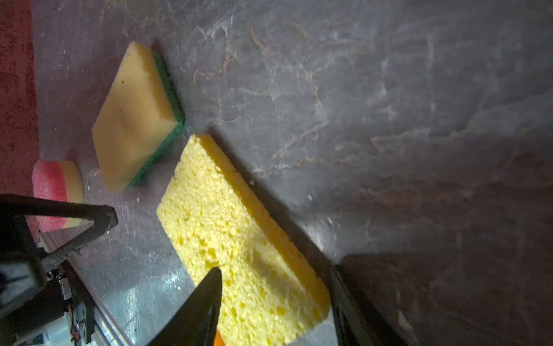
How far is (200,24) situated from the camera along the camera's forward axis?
0.449 feet

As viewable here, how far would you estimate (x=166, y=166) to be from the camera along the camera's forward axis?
172 millimetres

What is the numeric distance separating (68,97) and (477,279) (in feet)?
1.610

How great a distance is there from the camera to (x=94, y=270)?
0.292 meters

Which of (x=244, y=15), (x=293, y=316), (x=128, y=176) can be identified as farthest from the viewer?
(x=128, y=176)

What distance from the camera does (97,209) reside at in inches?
6.09

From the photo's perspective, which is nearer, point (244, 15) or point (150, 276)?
point (244, 15)

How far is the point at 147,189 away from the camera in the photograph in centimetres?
19.2

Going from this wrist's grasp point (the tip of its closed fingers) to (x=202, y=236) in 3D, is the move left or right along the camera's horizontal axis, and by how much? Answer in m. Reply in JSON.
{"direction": "left", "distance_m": 0.043}

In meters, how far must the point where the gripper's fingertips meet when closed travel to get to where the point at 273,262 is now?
0.007

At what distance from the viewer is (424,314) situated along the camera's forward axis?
0.076 m

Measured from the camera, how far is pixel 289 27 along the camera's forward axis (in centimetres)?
10.1

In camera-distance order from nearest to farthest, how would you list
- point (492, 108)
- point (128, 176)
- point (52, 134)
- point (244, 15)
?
point (492, 108), point (244, 15), point (128, 176), point (52, 134)

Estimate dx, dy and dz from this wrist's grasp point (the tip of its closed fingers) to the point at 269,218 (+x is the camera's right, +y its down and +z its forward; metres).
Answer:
(-0.001, -0.024, 0.015)

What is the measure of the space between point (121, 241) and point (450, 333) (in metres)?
0.297

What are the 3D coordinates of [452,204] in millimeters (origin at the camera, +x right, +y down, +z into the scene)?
(65, 12, 70)

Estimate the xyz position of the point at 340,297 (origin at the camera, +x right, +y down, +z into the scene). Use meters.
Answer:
(0.028, 0.050, 0.080)

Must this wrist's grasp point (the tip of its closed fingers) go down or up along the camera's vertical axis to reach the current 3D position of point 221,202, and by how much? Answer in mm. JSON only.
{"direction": "up", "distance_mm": 31}

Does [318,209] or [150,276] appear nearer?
[318,209]

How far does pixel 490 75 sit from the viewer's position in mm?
64

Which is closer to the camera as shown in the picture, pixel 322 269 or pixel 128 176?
pixel 322 269

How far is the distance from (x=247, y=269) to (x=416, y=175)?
90 mm

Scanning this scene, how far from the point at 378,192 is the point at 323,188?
0.077 feet

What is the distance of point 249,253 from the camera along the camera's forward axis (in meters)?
0.104

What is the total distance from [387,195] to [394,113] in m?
0.032

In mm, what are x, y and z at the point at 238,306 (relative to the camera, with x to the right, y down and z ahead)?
(-19, 73, 109)

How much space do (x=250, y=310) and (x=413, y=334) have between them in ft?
0.243
